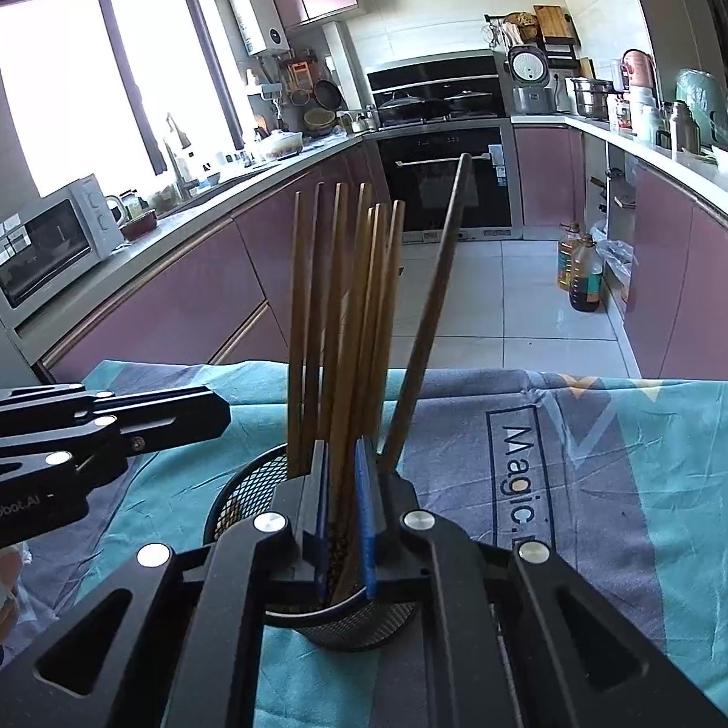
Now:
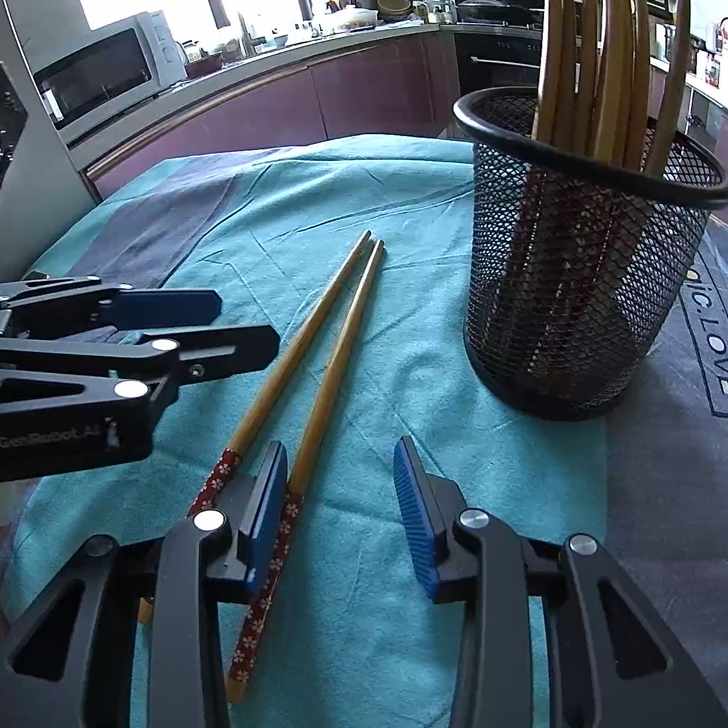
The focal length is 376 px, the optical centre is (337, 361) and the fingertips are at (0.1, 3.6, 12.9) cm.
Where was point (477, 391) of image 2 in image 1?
[292, 632]
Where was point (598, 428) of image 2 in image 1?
[373, 658]
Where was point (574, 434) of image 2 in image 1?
[351, 663]
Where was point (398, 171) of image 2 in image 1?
[262, 423]
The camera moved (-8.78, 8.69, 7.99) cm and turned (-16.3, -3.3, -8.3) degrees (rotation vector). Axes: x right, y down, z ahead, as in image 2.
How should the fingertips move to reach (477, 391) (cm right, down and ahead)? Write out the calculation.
In image 1: (292, 632)
Lens distortion: too large to triangulate
Estimated depth ≈ 13.6 cm
Right of the camera ≈ 5.3 cm
Down from the camera ≈ 1.1 cm
Offset = (right, down, depth) - fingertips = (5.3, 1.1, 13.6) - (0.1, 3.6, 12.9) = (5.2, -2.5, 0.7) cm
Would the fingertips close on that exact spot? no
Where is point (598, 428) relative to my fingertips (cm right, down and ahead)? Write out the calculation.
In image 1: (373, 658)
Lens distortion: too large to triangulate
Estimated depth ≈ 11.3 cm
Right of the camera ≈ 9.7 cm
Down from the camera ≈ 2.5 cm
Offset = (right, down, depth) - fingertips = (9.7, 2.5, 11.3) - (0.1, 3.6, 12.9) = (9.6, -1.1, -1.6) cm
Would the fingertips close on that exact spot? no
